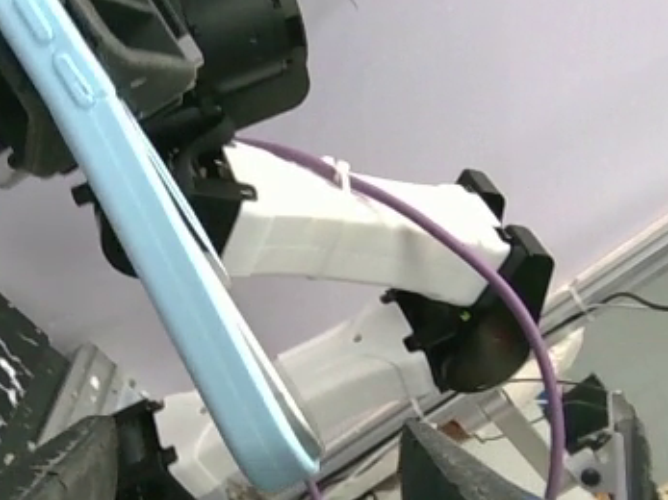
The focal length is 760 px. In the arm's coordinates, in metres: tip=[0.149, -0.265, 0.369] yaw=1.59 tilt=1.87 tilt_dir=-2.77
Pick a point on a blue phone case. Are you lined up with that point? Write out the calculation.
Blue phone case: at (264, 429)
Where the gripper would land if lowered vertically: below the image
Error right in the image ~ -0.007 m
Error up in the image ~ -0.017 m (measured parallel to the ground, though from here the point appears above the landing spot)
Image right, in the arm's axes = (cos(yaw), sin(yaw)) = (cos(1.59), sin(1.59)) = (-0.019, 1.000)
Image up, in the arm's axes = (-sin(yaw), cos(yaw)) = (-1.000, -0.019)
Move = error right * image right + error up * image up = -0.007 * (-0.019, 1.000) + (-0.017) * (-1.000, -0.019) = (0.017, -0.007) m
Goal = tip + move = (0.149, -0.265) + (0.017, -0.007) = (0.166, -0.272) m
Distance to move = sqrt(0.017**2 + (-0.007)**2) = 0.018 m
Lined up (within 0.02 m)? 0.018 < 0.02, so yes
